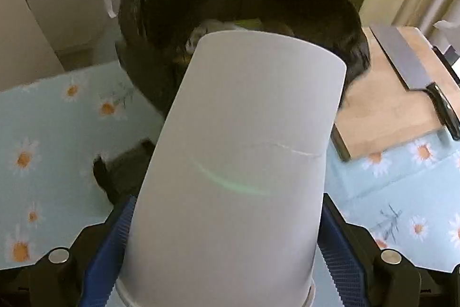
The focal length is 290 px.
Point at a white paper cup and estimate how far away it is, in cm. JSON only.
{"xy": [239, 166], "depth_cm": 7.2}
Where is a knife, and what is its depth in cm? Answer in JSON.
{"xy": [419, 76], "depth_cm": 45.3}
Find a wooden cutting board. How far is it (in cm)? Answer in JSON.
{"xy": [390, 100], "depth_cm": 42.5}
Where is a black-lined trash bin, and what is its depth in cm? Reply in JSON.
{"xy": [149, 5], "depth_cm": 30.3}
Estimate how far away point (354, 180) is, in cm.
36.5
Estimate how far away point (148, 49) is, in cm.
20.9
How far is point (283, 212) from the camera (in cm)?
7.3
